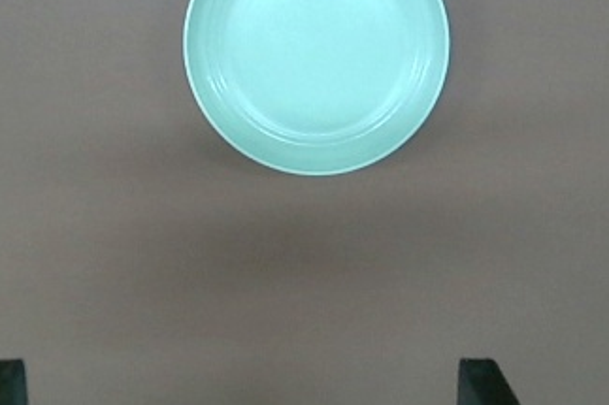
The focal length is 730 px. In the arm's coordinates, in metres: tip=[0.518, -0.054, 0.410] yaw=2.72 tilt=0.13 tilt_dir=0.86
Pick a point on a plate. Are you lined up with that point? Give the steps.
Plate: at (315, 23)
Where the gripper would land: (296, 64)
Error right in the picture ≈ 0.016 m
Error up in the picture ≈ 0.031 m
Picture right, in the arm's axes = (cos(yaw), sin(yaw)) = (cos(2.72), sin(2.72)) = (-0.912, 0.409)
Picture up, in the arm's axes = (-sin(yaw), cos(yaw)) = (-0.409, -0.912)
Move = error right * picture right + error up * picture up = 0.016 * (-0.912, 0.409) + 0.031 * (-0.409, -0.912) = (-0.027, -0.022) m
Goal = tip + move = (0.518, -0.054) + (-0.027, -0.022) = (0.491, -0.076) m
Length of the move = sqrt((-0.027)^2 + (-0.022)^2) = 0.035 m
Lined up (within 0.02 m)? 0.035 >= 0.02, so no
